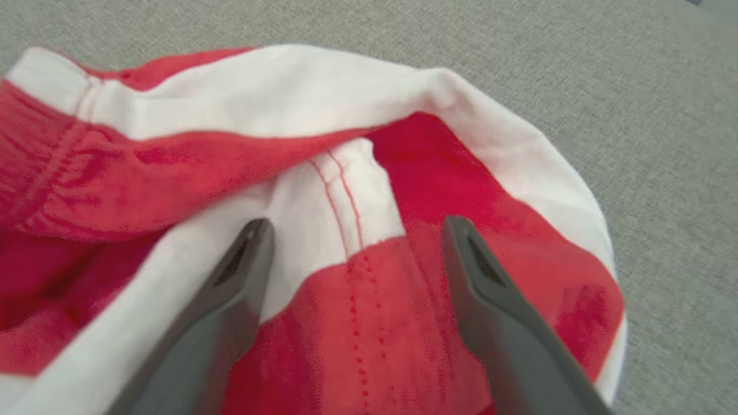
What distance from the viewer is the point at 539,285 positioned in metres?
0.11

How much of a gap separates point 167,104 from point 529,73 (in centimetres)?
15.2

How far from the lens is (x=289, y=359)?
0.10m

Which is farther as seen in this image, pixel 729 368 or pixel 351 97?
pixel 729 368

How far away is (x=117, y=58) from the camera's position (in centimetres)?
18.1

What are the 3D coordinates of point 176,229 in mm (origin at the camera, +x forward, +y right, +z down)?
(95, -44, 5)

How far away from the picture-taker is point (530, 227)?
5.11 inches

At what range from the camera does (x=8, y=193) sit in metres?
0.08

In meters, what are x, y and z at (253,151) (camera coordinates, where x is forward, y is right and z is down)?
(0.097, -0.026, -0.013)

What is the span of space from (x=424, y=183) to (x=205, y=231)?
70 millimetres

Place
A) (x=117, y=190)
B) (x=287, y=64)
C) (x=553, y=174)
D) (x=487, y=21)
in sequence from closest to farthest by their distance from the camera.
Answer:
(x=117, y=190), (x=287, y=64), (x=553, y=174), (x=487, y=21)

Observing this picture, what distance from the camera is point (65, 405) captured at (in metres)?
0.07

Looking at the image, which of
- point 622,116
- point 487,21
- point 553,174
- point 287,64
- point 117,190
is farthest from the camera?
point 487,21

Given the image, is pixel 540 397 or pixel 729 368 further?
pixel 729 368

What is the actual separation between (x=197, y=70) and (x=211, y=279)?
0.06 metres

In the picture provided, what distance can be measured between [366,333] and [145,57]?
163mm

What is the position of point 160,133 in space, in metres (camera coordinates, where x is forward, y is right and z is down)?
(0.091, -0.046, -0.016)

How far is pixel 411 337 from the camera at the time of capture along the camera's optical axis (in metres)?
0.09

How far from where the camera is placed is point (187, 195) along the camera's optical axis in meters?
0.09

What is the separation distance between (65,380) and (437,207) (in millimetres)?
101

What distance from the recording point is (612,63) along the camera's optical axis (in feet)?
0.64

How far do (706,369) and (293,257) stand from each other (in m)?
0.13
